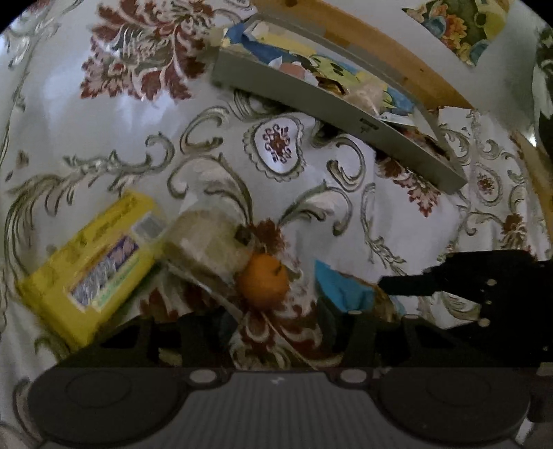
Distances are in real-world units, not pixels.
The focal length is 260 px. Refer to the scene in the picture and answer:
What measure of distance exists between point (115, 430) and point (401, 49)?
587 mm

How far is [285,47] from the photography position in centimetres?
32.8

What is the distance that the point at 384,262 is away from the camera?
0.811 ft

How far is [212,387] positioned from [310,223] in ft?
0.549

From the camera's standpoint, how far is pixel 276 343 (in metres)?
0.157

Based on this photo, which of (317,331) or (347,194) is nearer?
(317,331)

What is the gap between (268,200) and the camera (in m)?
0.191

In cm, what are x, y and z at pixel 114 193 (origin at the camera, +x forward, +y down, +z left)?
(15.0, -3.2, 11.4)

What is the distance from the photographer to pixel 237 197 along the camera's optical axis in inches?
7.28

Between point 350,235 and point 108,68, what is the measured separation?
0.908ft

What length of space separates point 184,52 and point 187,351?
0.878 ft

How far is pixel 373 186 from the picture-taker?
245 millimetres

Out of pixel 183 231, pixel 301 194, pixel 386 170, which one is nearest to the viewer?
pixel 183 231

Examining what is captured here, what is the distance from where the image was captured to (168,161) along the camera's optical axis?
0.191 metres

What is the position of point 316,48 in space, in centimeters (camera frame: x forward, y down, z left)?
(36.1, -34.1, -6.7)

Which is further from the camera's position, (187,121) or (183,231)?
(187,121)

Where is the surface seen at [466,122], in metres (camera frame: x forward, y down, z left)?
(0.346, -0.219, -0.351)

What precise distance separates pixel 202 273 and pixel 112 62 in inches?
8.26

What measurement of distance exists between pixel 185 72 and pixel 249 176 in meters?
0.147

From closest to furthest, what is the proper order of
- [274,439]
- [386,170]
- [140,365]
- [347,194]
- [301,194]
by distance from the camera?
[274,439] < [140,365] < [301,194] < [347,194] < [386,170]

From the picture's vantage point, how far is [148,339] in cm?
7.5

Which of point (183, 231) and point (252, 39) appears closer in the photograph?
point (183, 231)

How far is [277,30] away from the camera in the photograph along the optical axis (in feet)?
1.097
